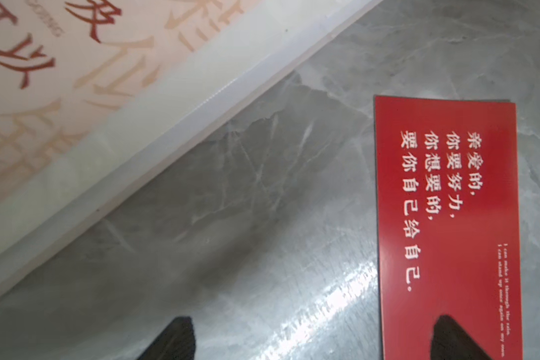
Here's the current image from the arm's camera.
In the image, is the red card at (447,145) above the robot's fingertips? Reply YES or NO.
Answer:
YES
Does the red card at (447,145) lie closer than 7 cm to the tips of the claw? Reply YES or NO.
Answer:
NO
